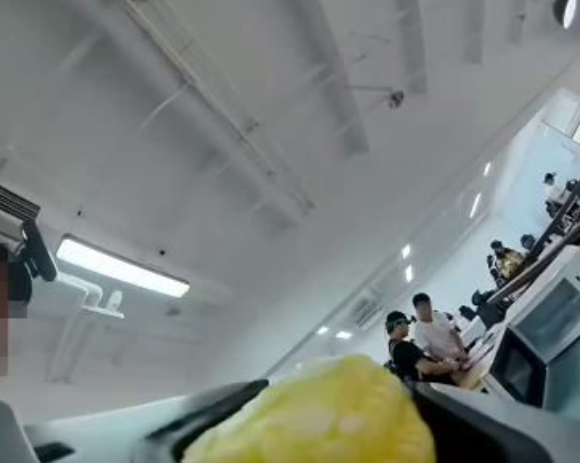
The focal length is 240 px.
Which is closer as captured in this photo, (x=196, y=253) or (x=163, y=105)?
(x=163, y=105)

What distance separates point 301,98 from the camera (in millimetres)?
2519

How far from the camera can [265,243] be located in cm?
333.0

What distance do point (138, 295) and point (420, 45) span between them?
4.557m

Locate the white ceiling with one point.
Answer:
[232, 36]

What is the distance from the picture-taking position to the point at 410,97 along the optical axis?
10.476 ft

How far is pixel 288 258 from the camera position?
10.597ft

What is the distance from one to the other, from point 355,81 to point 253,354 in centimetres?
362.1

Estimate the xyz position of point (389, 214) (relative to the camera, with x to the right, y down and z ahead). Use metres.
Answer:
(1.222, -0.228, 2.840)

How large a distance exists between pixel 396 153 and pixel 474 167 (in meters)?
1.116

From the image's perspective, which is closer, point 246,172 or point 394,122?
point 246,172

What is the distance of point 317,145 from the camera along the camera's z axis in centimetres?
297.2

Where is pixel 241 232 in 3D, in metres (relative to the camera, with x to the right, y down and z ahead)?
(-0.584, 0.007, 2.988)

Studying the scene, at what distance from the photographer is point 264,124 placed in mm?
2426

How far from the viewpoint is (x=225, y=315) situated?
10.892ft

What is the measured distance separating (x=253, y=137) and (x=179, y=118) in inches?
26.38

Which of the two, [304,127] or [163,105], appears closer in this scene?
[163,105]

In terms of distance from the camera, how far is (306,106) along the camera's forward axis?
8.540 feet
